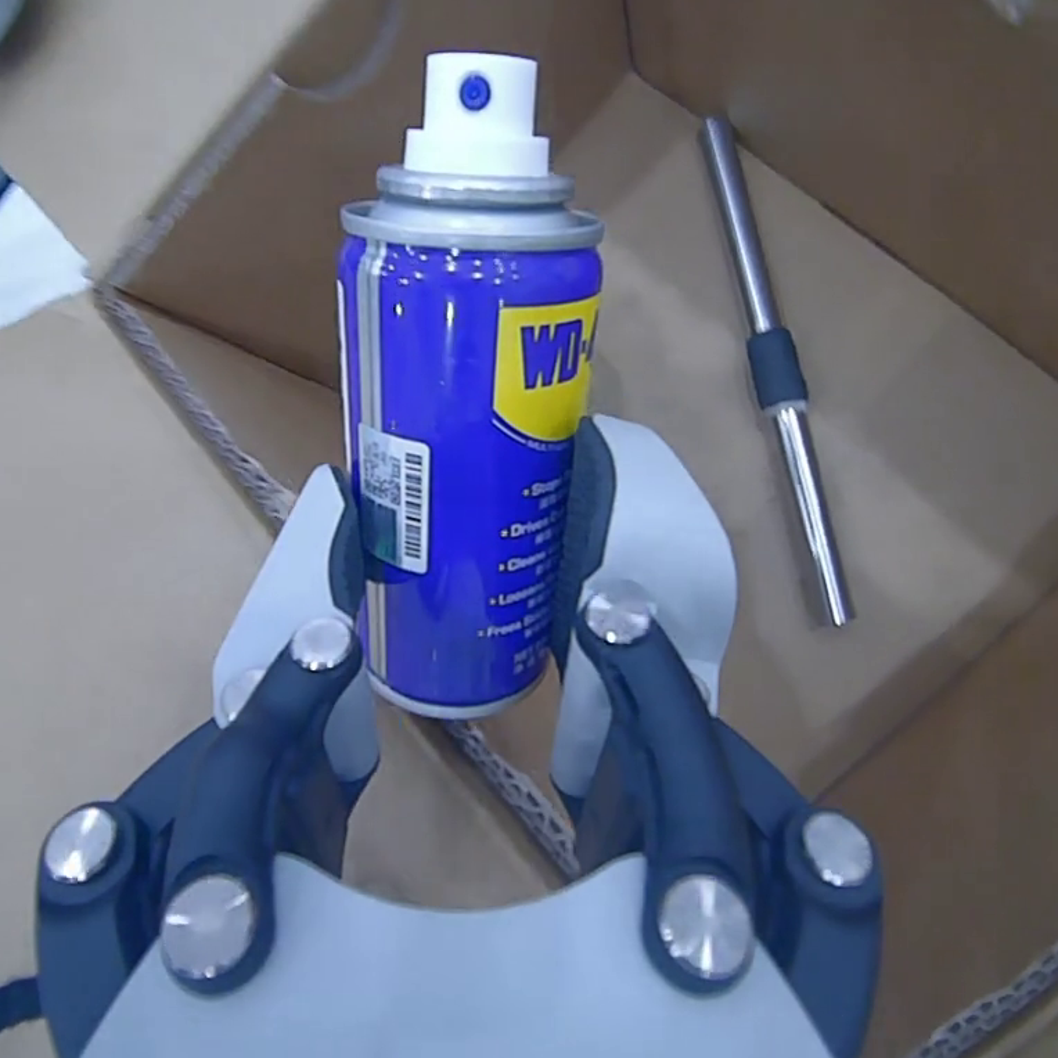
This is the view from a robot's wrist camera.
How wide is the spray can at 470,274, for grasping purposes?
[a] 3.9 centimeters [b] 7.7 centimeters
a
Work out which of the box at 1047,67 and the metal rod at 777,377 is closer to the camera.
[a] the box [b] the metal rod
a
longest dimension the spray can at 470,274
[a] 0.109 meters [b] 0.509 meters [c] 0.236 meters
a
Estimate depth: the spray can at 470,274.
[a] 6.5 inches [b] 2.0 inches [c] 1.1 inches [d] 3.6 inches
d
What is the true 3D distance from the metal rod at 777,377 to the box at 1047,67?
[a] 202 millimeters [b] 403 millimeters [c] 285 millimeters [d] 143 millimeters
d
